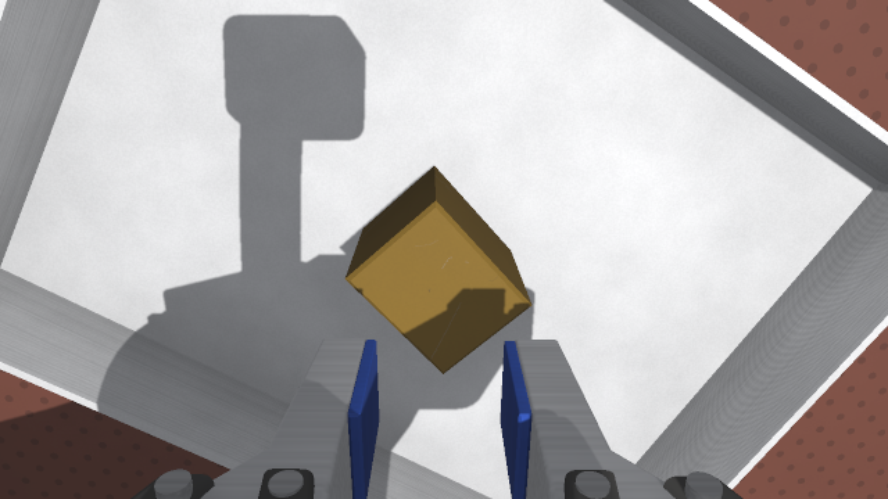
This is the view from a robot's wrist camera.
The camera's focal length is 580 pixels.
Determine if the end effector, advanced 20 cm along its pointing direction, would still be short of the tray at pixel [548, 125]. No.
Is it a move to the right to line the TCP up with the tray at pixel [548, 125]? Yes.
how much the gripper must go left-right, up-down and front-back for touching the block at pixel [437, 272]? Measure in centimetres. 0.1 cm to the left / 0.7 cm up / 4.2 cm forward.
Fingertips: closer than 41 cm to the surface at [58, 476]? Yes.
